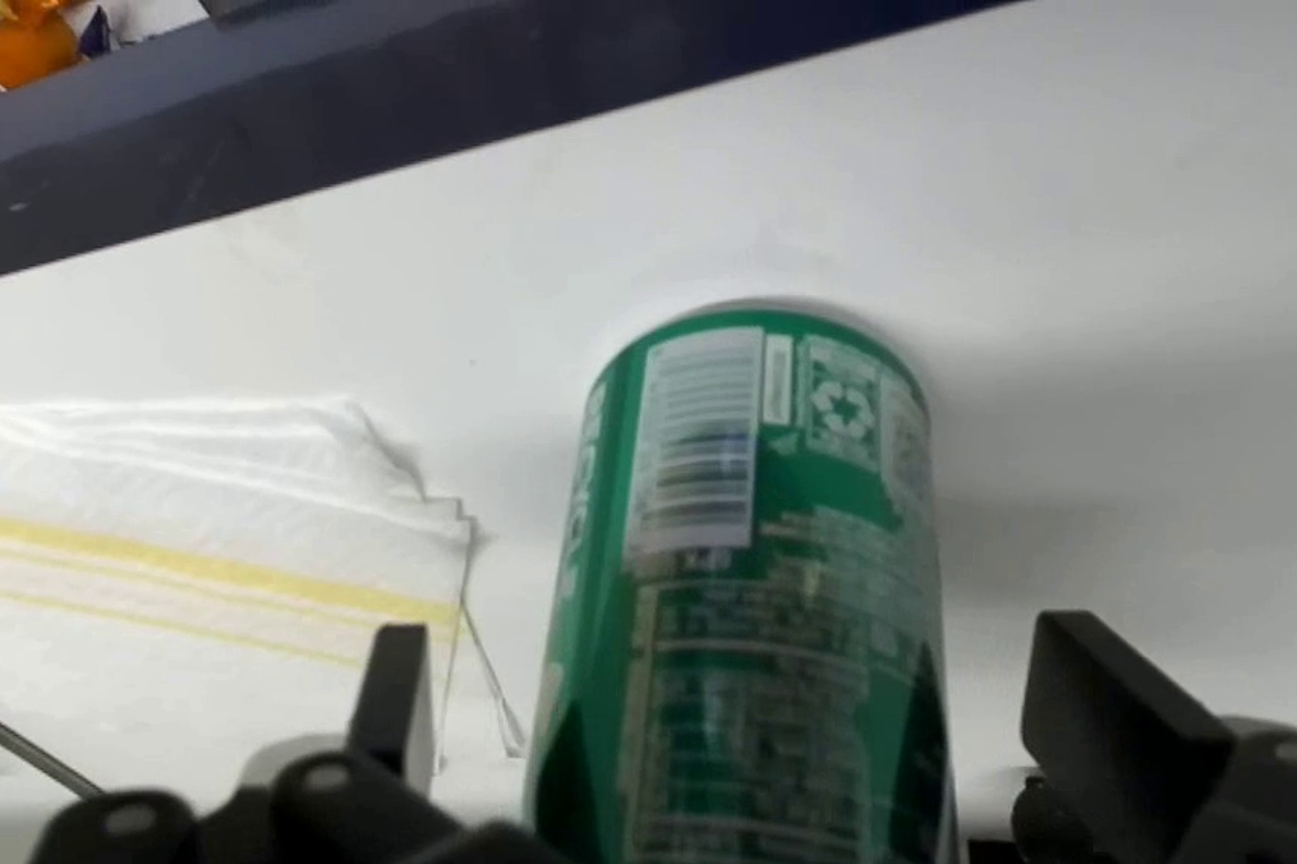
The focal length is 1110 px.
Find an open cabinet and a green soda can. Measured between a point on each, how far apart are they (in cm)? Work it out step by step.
Open cabinet: at (1179, 306), depth: about 15.4 cm
Green soda can: at (753, 578), depth: about 14.3 cm
Offset across the image: about 7.2 cm
Depth offset = 15.4 - 14.3 = 1.1 cm
Straight-line distance = sqrt(offset across the image^2 + depth offset^2) = sqrt(7.2^2 + 1.1^2) = 7.3 cm
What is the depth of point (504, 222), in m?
0.161
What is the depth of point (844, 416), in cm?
15.7
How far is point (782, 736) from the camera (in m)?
0.132
